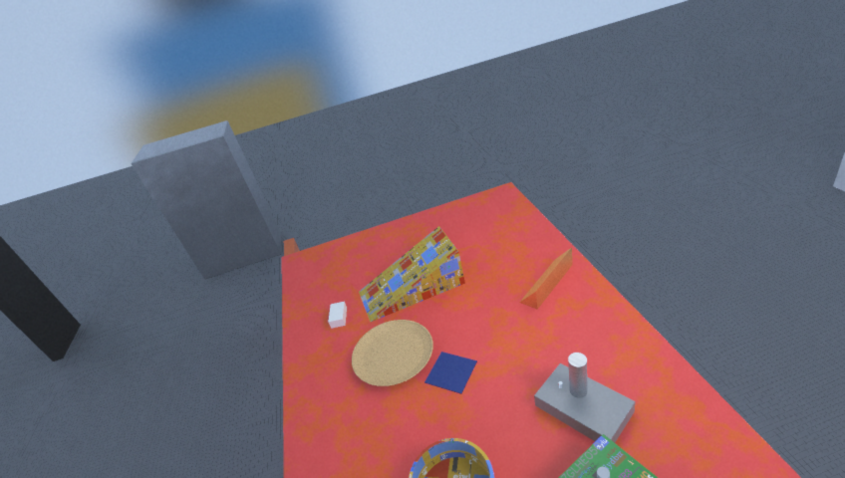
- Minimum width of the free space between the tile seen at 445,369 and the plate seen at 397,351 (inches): 0.4
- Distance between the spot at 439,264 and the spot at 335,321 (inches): 8.7
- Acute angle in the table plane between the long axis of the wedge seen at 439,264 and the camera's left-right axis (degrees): 20
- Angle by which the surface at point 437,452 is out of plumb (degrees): 1
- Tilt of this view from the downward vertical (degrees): 55
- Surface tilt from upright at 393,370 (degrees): 90
